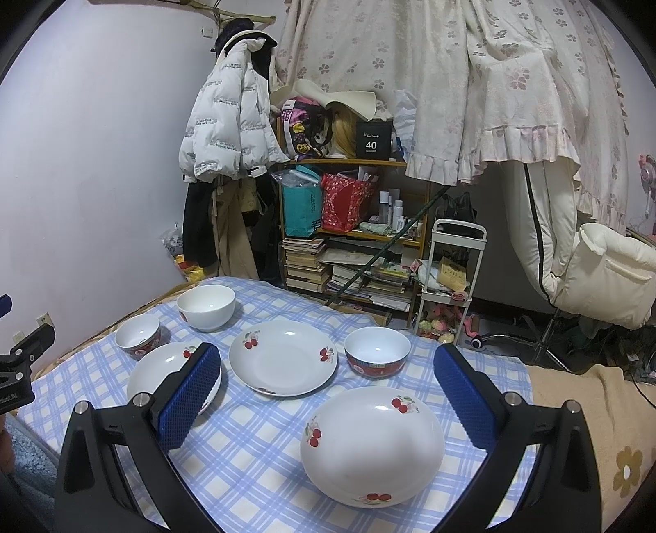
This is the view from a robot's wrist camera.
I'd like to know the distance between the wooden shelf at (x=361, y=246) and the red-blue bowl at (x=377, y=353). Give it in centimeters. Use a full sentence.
The vector from the wooden shelf at (x=361, y=246) to the red-blue bowl at (x=377, y=353) has a length of 81.1 cm.
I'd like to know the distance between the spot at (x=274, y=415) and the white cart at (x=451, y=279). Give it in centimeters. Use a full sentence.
The vector from the spot at (x=274, y=415) to the white cart at (x=451, y=279) has a length of 75.6 cm.
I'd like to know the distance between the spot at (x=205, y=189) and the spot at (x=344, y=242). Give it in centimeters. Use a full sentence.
The vector from the spot at (x=205, y=189) to the spot at (x=344, y=242) has a length of 72.6 cm.
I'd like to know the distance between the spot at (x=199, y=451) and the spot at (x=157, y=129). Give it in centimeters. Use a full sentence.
The vector from the spot at (x=199, y=451) to the spot at (x=157, y=129) has a length of 143.9 cm.
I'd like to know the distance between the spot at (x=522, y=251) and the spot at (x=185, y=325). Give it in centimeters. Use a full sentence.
The vector from the spot at (x=522, y=251) to the spot at (x=185, y=325) has a length of 93.7 cm.
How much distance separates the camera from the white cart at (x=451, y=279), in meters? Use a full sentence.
From the viewpoint of this photo, the white cart at (x=451, y=279) is 0.836 m away.
